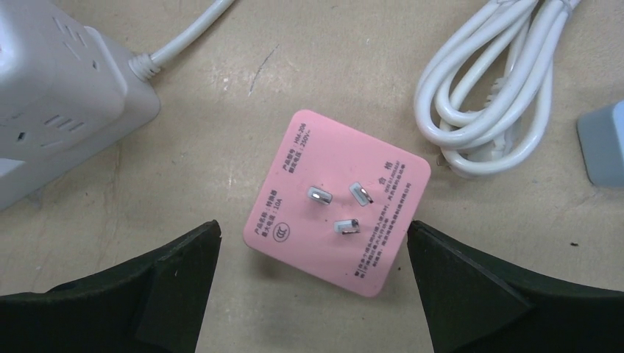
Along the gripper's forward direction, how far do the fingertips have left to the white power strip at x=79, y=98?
Still 3.4 centimetres.
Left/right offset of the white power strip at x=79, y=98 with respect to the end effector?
9.8 centimetres to the left or so.
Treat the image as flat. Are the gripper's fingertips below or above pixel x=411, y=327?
In the image, the gripper's fingertips are above pixel x=411, y=327.
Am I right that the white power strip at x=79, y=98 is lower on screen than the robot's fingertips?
No.
